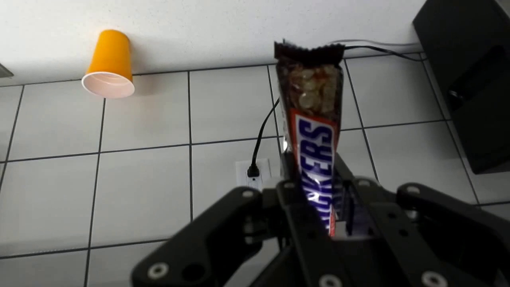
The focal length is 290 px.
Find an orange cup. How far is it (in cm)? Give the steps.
Position in the image: (106, 80)
Edge pixels: (102, 32), (109, 97)
Apparent size = √((109 - 102)² + (97 - 32)²) = 65 px
Real size ≈ 13.1 cm
Distance from the camera = focal length · real size / apparent size = 290 · 13.1 / 65 = 58.4 cm
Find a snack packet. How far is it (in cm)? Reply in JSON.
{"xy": [308, 70], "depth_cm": 13.7}
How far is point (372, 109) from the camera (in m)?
0.70
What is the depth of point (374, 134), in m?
0.67
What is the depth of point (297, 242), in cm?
8.4
